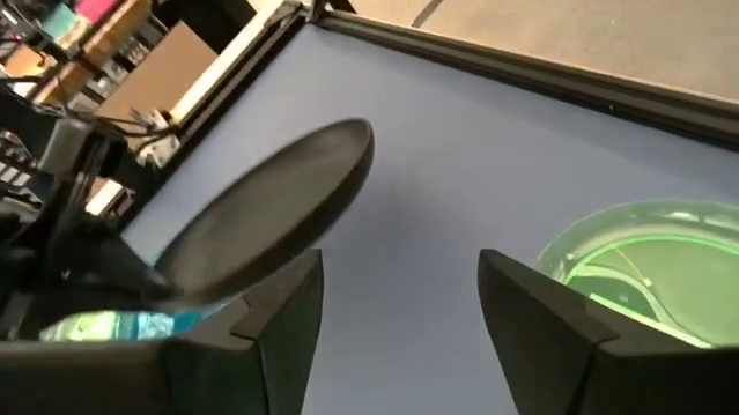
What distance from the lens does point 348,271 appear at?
0.34 m

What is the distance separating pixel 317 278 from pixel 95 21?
959mm

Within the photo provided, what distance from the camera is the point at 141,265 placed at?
251mm

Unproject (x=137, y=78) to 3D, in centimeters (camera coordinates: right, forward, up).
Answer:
(-51.9, 82.6, 28.9)

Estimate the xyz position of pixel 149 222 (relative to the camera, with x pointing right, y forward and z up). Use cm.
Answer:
(-35.8, 60.5, -2.5)

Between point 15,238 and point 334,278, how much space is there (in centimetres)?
22.4

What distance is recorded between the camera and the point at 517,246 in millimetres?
270

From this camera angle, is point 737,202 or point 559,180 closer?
point 737,202

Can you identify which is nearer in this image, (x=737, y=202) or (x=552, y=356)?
(x=552, y=356)

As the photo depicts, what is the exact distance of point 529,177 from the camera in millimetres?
290

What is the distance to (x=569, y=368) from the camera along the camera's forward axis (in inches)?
2.66

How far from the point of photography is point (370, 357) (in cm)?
29.1

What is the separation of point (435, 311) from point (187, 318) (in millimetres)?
271

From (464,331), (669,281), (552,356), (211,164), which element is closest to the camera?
(552,356)

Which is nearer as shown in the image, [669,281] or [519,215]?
[669,281]

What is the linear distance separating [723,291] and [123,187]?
0.74 m

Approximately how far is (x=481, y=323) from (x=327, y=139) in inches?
7.92

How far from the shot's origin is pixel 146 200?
62.8 centimetres

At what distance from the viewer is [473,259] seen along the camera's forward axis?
0.28 metres

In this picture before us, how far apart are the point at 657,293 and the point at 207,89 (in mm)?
679

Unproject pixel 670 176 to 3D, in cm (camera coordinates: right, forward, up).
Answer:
(19.4, 23.9, 2.0)

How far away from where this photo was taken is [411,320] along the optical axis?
0.29m

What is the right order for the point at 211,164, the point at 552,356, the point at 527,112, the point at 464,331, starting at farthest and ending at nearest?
the point at 211,164, the point at 527,112, the point at 464,331, the point at 552,356
